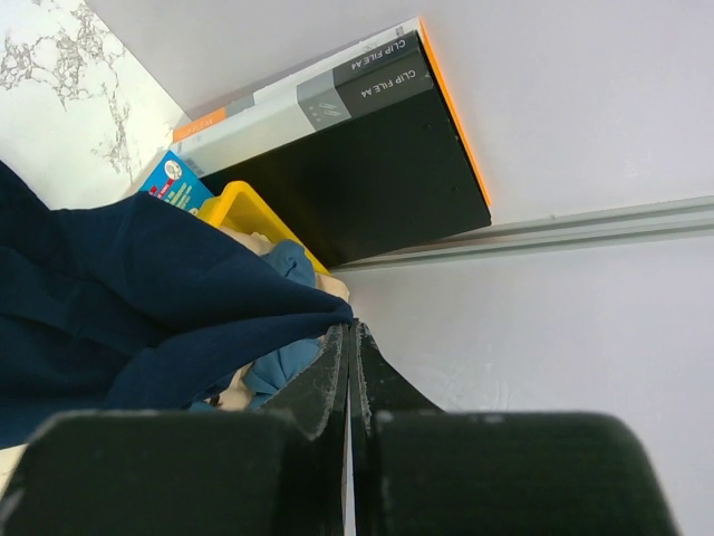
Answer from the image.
the depth at the surface at 697,312?
=> 16.0 inches.
Range to the surface at 394,134?
=> 17.0 inches.
Given the surface at 665,374 and the surface at 522,345, return the one farther from the camera.
=> The surface at 522,345.
Report the depth value at the surface at 515,105.
=> 16.5 inches.
